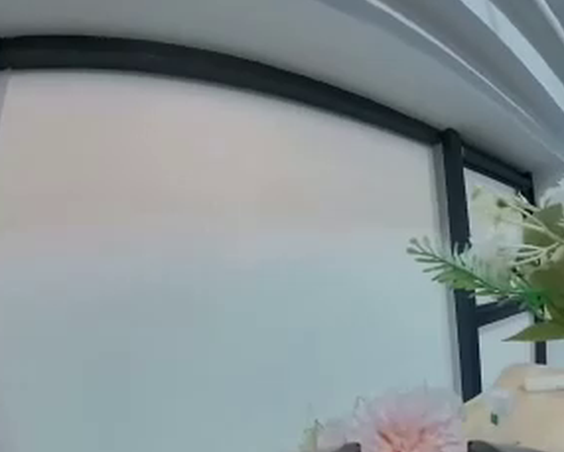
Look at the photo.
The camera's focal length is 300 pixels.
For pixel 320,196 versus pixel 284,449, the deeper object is pixel 320,196.
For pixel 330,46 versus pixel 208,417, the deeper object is pixel 330,46.
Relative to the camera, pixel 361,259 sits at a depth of 39.5 in.
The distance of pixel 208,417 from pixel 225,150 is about 28.3 in.
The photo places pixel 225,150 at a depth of 36.3 in.
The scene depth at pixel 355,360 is 35.5 in.
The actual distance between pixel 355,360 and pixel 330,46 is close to 38.5 in.
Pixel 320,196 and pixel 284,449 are 31.1 in apart.
